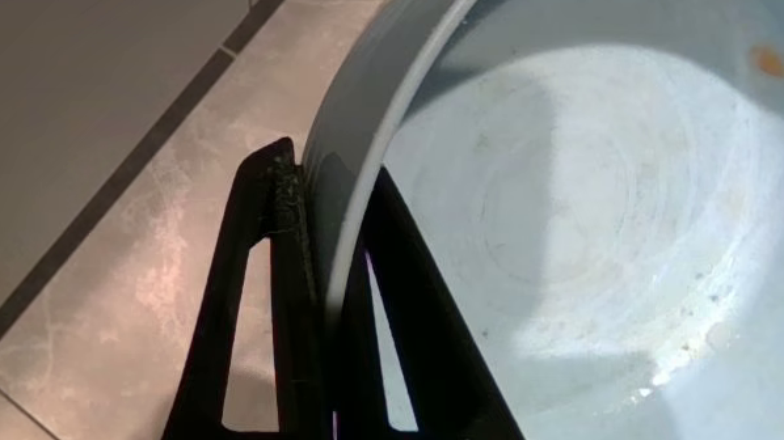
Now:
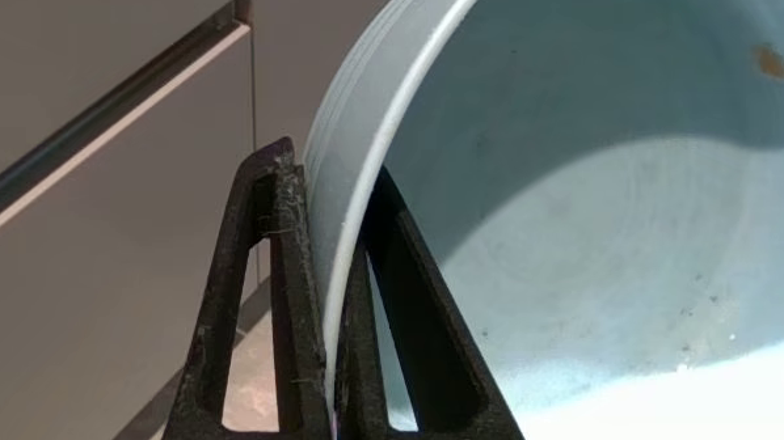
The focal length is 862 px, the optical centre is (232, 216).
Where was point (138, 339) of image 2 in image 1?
[103, 106]
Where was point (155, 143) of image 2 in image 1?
out of view
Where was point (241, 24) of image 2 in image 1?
out of view
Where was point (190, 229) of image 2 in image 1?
out of view
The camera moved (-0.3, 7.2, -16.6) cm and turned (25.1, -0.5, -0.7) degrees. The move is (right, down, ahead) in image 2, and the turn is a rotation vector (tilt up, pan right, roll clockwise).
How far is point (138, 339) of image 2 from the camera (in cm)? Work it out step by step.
Same point in image 1: (103, 106)
Lens distortion: small
With the camera's turn undone = (103, 106) rotated by (-25.1, 0.5, 0.7) degrees = (105, 491)
Shift in y = 491 - 339 = 152 px
Pixels from centre = 491 - 216 = 275 px
Depth = (focal length * move down - pixels from centre * move ahead) / shift = (862 * 7.2 - 275 * (-16.6)) / 152 = (6206.4 - (-4565)) / 152 = 10771.4 / 152 = 70.9 cm
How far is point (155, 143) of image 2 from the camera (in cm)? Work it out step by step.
Same point in image 1: out of view, so can't triangulate
Depth by eye: about 59.9 cm
